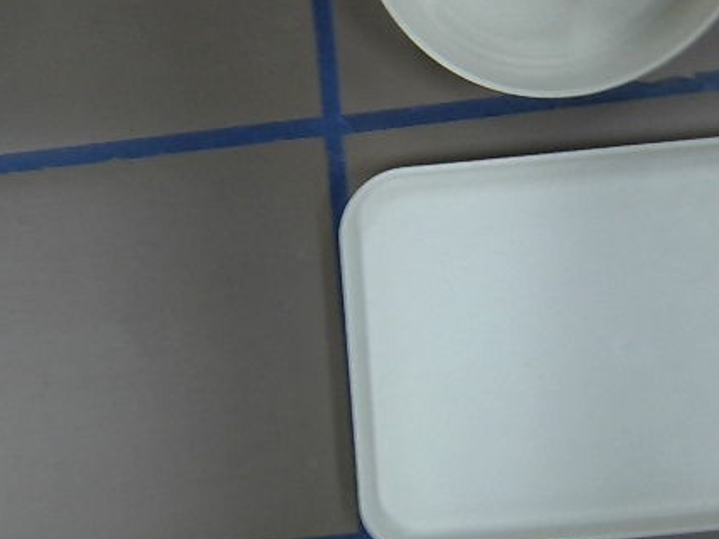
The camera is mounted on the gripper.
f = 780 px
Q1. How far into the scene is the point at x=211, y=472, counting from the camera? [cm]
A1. 41.3cm

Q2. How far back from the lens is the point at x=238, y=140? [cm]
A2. 38.1cm

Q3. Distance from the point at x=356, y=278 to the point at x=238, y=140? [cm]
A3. 9.0cm

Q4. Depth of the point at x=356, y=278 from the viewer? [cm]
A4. 39.6cm

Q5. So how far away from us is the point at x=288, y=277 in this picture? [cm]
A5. 39.5cm

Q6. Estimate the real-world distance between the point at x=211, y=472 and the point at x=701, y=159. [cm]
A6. 29.6cm

